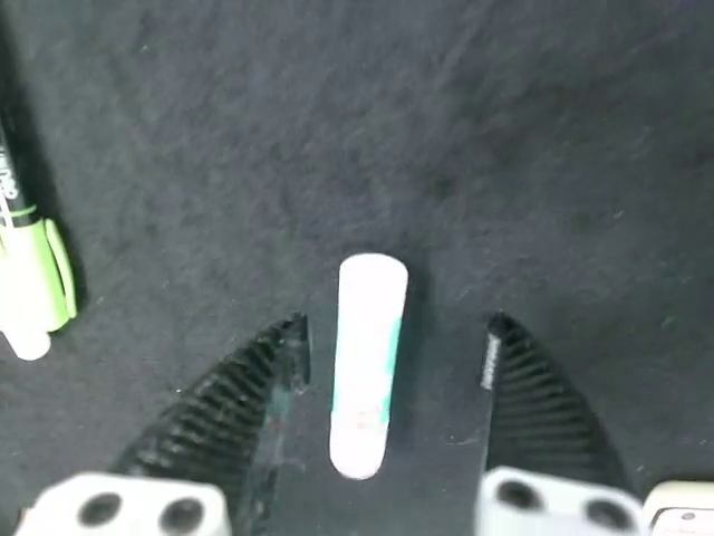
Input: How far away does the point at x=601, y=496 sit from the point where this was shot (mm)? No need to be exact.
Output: 77 mm.
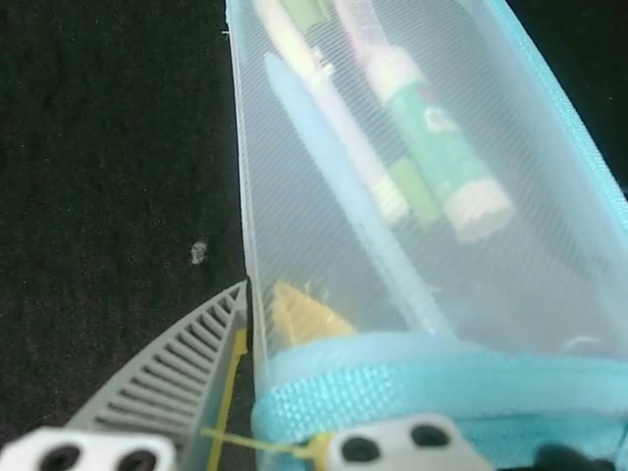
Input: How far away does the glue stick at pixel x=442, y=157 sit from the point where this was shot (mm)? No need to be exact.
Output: 183 mm.
